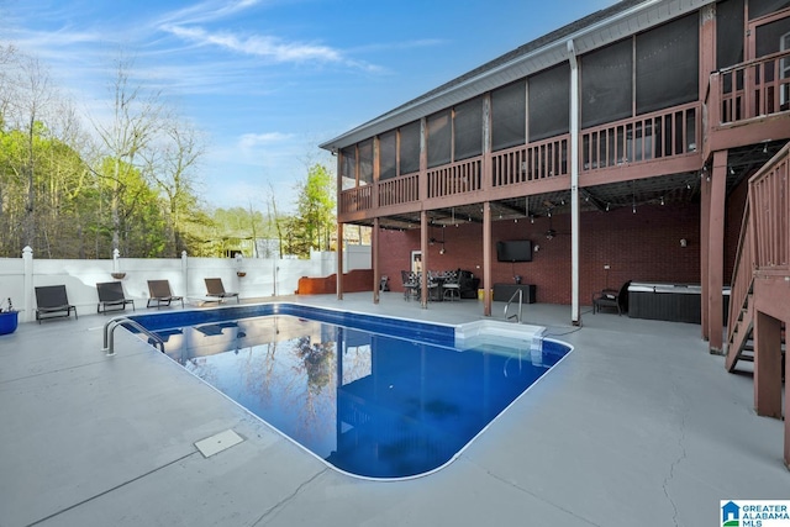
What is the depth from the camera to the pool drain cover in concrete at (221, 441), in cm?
253.9
